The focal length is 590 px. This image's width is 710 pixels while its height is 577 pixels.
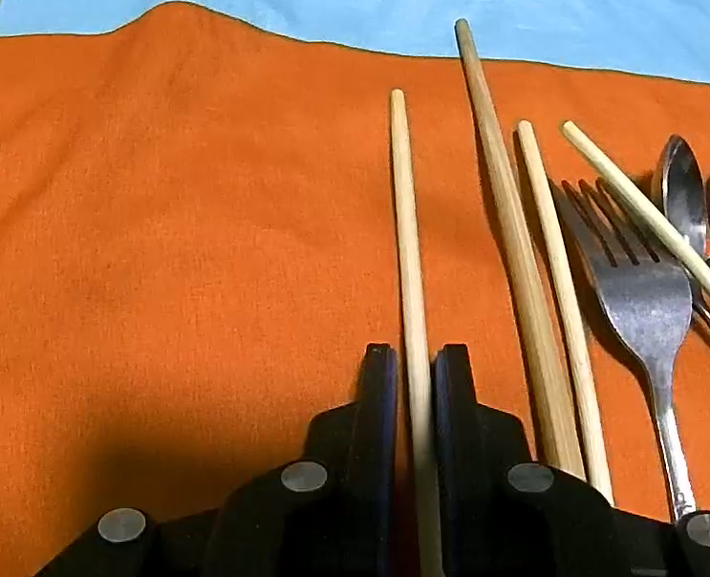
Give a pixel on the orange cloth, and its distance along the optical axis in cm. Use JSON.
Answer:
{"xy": [166, 237], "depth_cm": 12.5}

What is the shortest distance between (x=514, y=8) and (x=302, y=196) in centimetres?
11.6

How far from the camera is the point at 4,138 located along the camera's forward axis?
4.93 inches

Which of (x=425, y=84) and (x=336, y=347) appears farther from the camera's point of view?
(x=425, y=84)

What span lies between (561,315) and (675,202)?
52 mm

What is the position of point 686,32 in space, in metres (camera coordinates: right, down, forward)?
(0.140, -0.106, 0.202)

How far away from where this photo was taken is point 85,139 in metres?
0.13

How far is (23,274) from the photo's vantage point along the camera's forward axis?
115 millimetres

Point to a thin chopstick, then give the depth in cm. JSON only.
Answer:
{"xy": [674, 237], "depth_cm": 13.5}

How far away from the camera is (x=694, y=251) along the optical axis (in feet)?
0.44

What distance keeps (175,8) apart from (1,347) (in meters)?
0.10

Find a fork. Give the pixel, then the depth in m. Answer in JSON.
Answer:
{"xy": [640, 303], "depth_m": 0.128}

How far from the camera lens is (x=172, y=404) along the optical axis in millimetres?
111

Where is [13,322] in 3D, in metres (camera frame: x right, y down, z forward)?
(-0.073, 0.009, 0.111)

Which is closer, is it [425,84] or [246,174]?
[246,174]

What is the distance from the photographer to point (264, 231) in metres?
0.13

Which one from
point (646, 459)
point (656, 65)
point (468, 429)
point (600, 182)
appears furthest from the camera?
point (656, 65)

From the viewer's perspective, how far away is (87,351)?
112 millimetres

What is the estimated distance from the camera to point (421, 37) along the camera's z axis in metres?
0.17

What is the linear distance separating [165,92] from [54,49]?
4.0 centimetres
